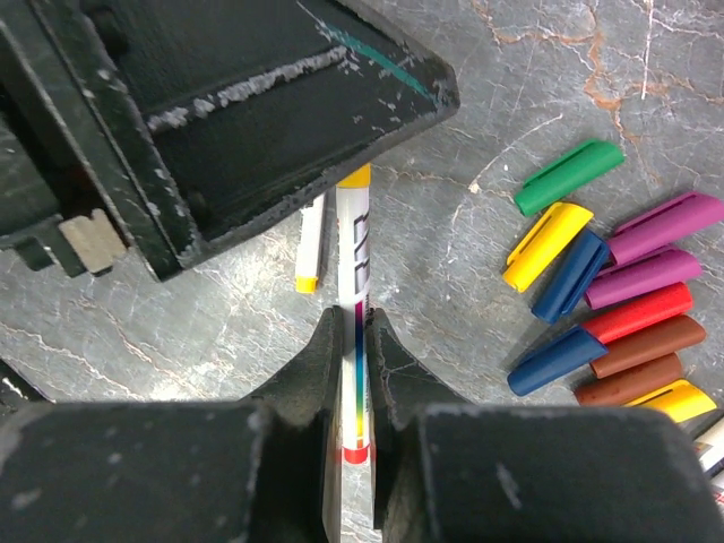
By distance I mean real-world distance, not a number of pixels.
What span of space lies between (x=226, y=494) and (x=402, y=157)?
0.176 metres

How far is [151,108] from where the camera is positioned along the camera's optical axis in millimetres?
76

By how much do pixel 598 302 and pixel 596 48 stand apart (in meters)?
0.100

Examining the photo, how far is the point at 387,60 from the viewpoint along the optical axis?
102 millimetres

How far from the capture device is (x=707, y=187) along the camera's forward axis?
17.2 cm

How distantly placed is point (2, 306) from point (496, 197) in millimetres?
267

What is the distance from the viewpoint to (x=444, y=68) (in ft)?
0.367

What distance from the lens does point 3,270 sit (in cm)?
23.9

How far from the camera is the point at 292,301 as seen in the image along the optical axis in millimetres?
211

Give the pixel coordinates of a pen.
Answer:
(358,373)

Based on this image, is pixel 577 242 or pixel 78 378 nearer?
pixel 577 242

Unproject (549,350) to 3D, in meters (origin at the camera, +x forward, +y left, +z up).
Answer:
(0.182, -0.077, -0.032)

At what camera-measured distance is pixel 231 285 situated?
21.5cm

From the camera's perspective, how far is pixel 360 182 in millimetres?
130

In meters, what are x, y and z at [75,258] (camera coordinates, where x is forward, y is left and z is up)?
(0.071, 0.047, 0.002)

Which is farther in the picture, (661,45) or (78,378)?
(78,378)

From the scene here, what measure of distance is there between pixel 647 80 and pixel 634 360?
110 millimetres

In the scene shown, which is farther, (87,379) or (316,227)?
(87,379)
